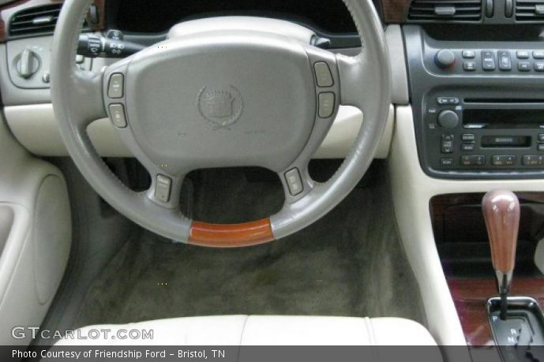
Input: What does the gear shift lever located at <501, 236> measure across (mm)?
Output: Best guess: 37 millimeters.
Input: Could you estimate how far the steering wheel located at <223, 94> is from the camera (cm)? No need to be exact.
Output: I'd estimate 102 centimeters.
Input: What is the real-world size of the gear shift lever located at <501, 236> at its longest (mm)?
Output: Estimated 167 millimeters.
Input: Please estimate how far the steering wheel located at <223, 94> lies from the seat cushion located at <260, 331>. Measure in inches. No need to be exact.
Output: Estimated: 12 inches.
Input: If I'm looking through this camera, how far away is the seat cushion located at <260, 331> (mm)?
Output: About 1057 millimeters.
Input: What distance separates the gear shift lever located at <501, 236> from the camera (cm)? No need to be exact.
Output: It's about 112 centimeters away.
